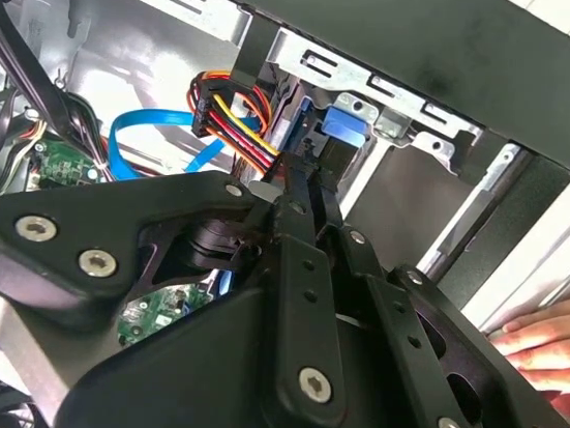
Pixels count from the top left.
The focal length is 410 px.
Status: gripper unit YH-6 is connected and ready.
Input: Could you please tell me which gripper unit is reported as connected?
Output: The connected gripper unit is YH-6.
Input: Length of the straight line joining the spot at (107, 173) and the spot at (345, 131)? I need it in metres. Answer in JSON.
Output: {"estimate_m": 0.17}
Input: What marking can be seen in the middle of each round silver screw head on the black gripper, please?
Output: A recessed socket.
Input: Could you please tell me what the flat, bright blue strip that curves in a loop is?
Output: A flat blue cable.
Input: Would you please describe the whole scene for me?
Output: A black robotic gripper reaches into what looks like an open computer case, with coloured wires, a blue cable and green circuit boards inside. Metal brackets and a dark panel run along the upper right, and a person's fingers are visible at the right edge.
